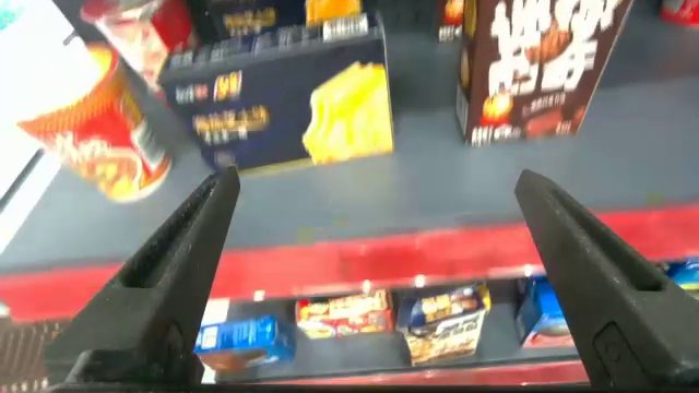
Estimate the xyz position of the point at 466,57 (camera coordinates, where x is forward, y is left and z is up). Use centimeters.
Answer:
(26.0, -8.5, 10.3)

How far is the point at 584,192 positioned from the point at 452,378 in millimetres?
440

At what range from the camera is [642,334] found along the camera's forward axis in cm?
6.8

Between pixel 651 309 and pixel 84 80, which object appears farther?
pixel 84 80

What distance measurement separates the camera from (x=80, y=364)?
0.194 feet

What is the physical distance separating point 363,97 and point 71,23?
0.397 m

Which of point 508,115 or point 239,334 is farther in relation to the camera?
point 239,334

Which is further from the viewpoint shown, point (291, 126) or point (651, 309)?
point (291, 126)

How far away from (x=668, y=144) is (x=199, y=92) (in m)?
0.356

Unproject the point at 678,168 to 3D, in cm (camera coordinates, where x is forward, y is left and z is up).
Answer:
(25.9, -24.1, 2.2)

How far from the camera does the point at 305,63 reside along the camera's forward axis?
24.3 centimetres

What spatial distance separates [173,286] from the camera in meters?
0.077

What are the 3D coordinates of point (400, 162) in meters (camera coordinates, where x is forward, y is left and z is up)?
(0.302, -0.042, 0.031)

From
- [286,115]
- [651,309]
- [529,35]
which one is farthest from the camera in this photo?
[286,115]

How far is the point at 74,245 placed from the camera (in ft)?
0.983

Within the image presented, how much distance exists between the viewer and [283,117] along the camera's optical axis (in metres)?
0.272

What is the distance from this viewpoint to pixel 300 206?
28.6 cm

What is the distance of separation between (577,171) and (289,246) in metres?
0.225

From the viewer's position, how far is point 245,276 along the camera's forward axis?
278 millimetres

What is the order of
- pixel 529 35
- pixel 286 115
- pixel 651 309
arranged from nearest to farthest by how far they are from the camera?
pixel 651 309
pixel 529 35
pixel 286 115

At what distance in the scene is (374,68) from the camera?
249 mm

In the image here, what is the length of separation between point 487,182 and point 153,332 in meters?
0.256

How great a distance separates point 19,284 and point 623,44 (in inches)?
23.37
